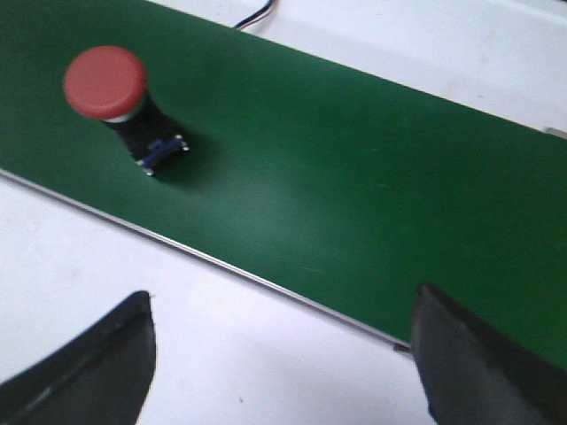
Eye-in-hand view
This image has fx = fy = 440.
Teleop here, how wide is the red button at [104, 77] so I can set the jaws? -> About 1.4 in across.
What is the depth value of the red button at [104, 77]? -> The depth is 7.8 in.
